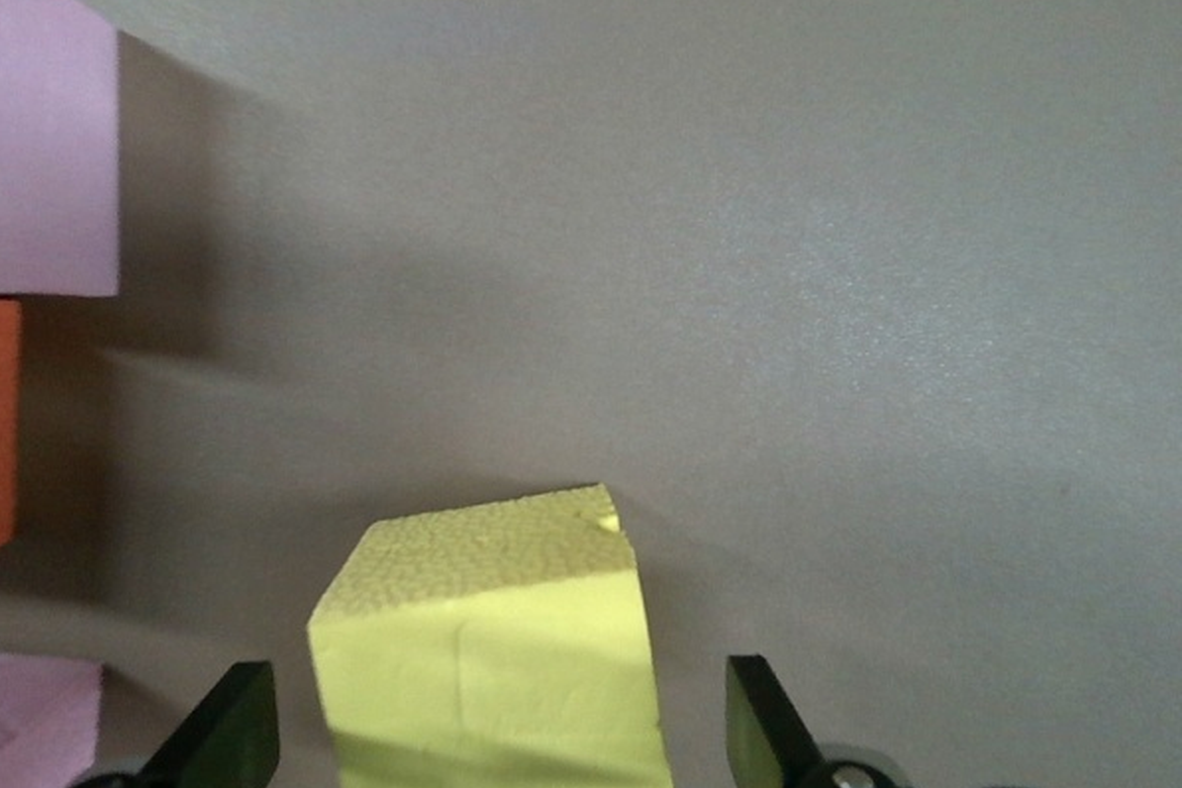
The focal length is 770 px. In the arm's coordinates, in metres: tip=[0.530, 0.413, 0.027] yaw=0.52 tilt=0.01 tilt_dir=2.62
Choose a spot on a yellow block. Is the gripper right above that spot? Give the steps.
Yellow block: at (490, 686)
Going straight down, the gripper lands at: (502, 668)
Offset right in the picture ≈ 0.000 m
Offset up in the picture ≈ 0.009 m (measured in the arm's xy plane; from this camera angle, the point appears below the landing spot)
Picture right, in the arm's axes = (cos(yaw), sin(yaw)) = (cos(0.52), sin(0.52)) = (0.868, 0.497)
Picture up, in the arm's axes = (-sin(yaw), cos(yaw)) = (-0.497, 0.868)
Move = offset right × picture right + offset up × picture up = 0.000 × (0.868, 0.497) + 0.009 × (-0.497, 0.868) = (-0.004, 0.008) m
Goal = tip + move = (0.530, 0.413) + (-0.004, 0.008) = (0.526, 0.421) m
Length of the move = √((-0.004)² + 0.008²) = 0.009 m
Lined up (within 0.02 m)? 0.009 < 0.02, so yes
